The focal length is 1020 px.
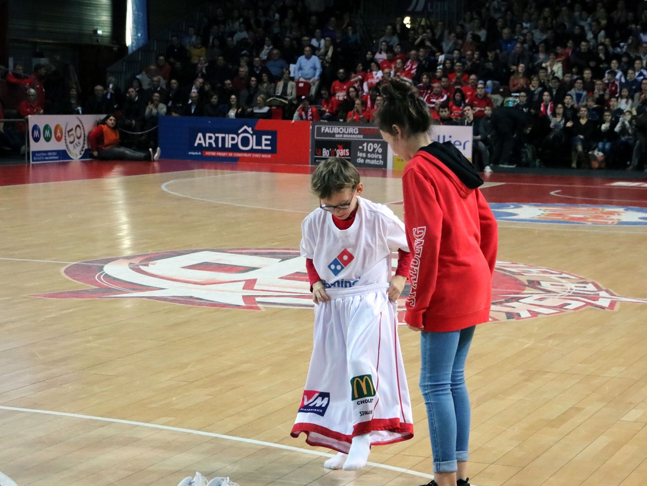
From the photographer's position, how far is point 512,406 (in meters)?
5.62

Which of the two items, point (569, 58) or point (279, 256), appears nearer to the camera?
point (279, 256)

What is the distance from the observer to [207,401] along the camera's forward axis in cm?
569

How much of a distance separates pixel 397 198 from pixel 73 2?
703 inches

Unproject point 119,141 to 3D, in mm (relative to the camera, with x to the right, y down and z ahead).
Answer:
(-5134, -2557, 25769)

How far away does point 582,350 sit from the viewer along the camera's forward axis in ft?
22.6

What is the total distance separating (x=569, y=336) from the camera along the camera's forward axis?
729 cm

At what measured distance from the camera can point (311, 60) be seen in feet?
88.0

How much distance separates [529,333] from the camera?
24.2 ft

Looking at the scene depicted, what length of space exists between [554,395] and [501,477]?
1.43m

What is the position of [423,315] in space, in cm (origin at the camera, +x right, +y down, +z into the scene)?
(39, 28, 397)

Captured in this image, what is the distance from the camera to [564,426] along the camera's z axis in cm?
525

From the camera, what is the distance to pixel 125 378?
6160 mm

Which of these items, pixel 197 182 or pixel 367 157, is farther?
pixel 367 157

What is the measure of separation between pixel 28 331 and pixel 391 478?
3768mm

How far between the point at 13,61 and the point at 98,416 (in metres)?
25.0

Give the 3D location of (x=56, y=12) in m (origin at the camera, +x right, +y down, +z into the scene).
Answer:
(-7.89, -6.79, 30.21)

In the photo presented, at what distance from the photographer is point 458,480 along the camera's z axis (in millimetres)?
4137

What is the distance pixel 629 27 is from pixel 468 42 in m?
4.00

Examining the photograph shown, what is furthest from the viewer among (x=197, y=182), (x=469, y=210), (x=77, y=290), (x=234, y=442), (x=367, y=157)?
(x=367, y=157)

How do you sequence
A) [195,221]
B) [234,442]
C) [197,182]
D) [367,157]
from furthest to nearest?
1. [367,157]
2. [197,182]
3. [195,221]
4. [234,442]

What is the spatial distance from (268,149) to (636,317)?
17.6m

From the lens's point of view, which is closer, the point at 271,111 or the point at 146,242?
the point at 146,242
